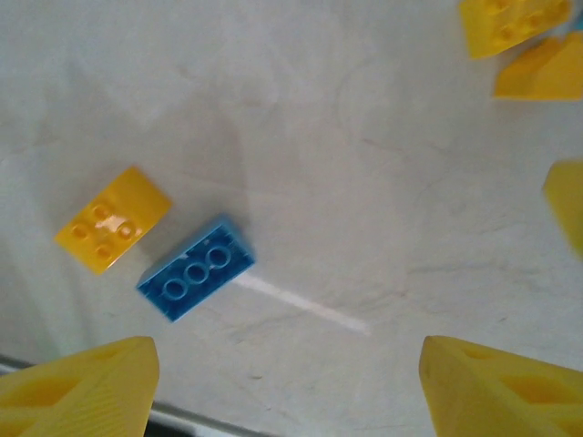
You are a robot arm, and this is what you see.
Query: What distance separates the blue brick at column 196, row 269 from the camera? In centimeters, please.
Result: Approx. 20.8cm
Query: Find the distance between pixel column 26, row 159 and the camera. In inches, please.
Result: Approx. 7.7in
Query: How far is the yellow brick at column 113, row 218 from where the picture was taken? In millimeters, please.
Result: Approx. 191mm
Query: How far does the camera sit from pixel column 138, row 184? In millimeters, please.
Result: Approx. 199mm
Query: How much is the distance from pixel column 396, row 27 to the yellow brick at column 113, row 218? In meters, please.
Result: Approx. 0.189m
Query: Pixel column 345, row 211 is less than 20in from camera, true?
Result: Yes
